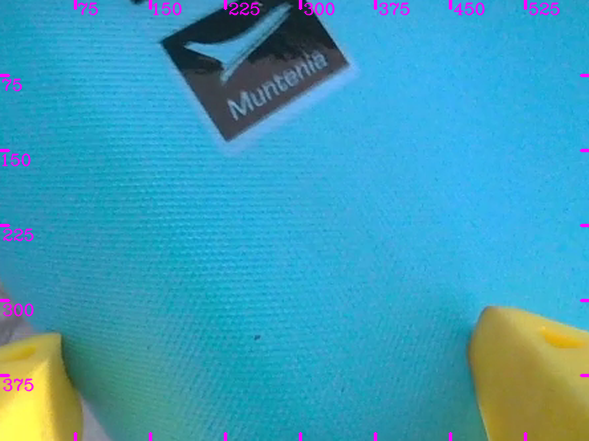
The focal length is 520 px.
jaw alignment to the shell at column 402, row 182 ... 23 millimetres to the right, 23 millimetres up
